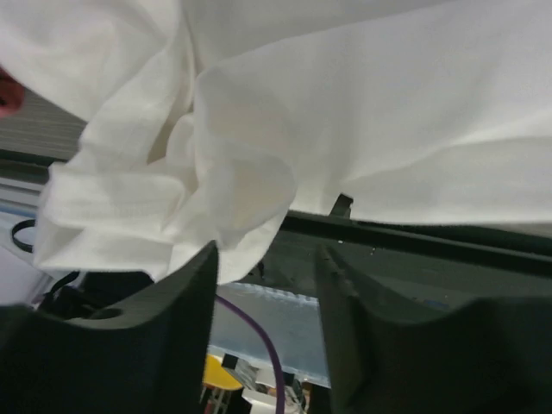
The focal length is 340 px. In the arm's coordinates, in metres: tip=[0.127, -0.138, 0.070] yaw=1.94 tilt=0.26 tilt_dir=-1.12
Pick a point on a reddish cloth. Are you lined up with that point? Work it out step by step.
Reddish cloth: pixel (12, 92)
Where the gripper would land: (273, 235)
Offset right in the image ≈ -0.149 m
Offset up in the image ≈ 0.030 m
Image right, in the arm's axes = (cos(yaw), sin(yaw)) = (cos(1.94), sin(1.94)) = (-0.361, 0.933)
Image up, in the arm's axes = (-sin(yaw), cos(yaw)) = (-0.933, -0.361)
Move = offset right * image right + offset up * image up = -0.149 * (-0.361, 0.933) + 0.030 * (-0.933, -0.361) = (0.026, -0.150) m
New position = tip + move = (0.127, -0.138) + (0.026, -0.150) = (0.153, -0.288) m
Length of the move = sqrt(0.026^2 + (-0.150)^2) = 0.152 m
Lined up (within 0.02 m)? 0.152 >= 0.02, so no
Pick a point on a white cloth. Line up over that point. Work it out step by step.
White cloth: pixel (407, 107)
Where the gripper would land: (273, 235)
Offset right in the image ≈ 0.040 m
Offset up in the image ≈ 0.064 m
Image right, in the arm's axes = (cos(yaw), sin(yaw)) = (cos(1.94), sin(1.94)) = (-0.361, 0.933)
Image up, in the arm's axes = (-sin(yaw), cos(yaw)) = (-0.933, -0.361)
Move = offset right * image right + offset up * image up = 0.040 * (-0.361, 0.933) + 0.064 * (-0.933, -0.361) = (-0.074, 0.014) m
New position = tip + move = (0.127, -0.138) + (-0.074, 0.014) = (0.053, -0.124) m
Length of the move = sqrt((-0.074)^2 + 0.014^2) = 0.075 m
Lined up to begin with (within 0.02 m)? 0.075 >= 0.02, so no
